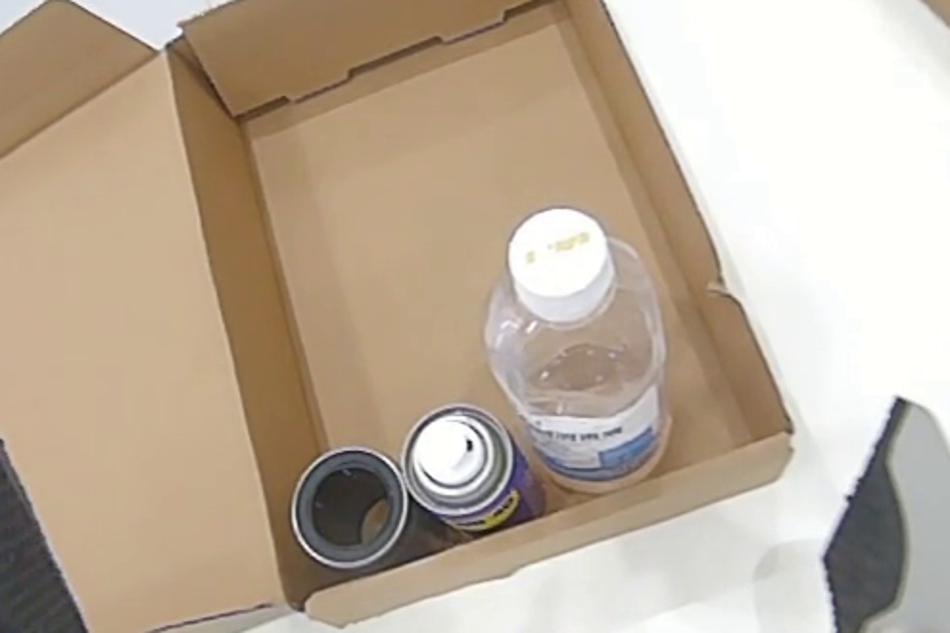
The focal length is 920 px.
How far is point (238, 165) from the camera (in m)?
0.517
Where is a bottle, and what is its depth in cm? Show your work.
Position in the image: (578, 346)
Endpoints: (488, 354), (665, 346)
Size in pixels = √((665 - 488)² + (354 - 346)²) = 177 px
True size ≈ 5.9 cm
Distance from the camera = focal length × true size / size in pixels = 920 × 5.9 / 177 = 30.7 cm
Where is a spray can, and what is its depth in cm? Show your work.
Position in the image: (469, 472)
Endpoints: (422, 505), (513, 443)
Size in pixels = √((513 - 422)² + (505 - 443)²) = 110 px
True size ≈ 4.1 cm
Distance from the camera = focal length × true size / size in pixels = 920 × 4.1 / 110 = 34.3 cm
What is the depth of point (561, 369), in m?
0.301
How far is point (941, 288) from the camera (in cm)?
42.7
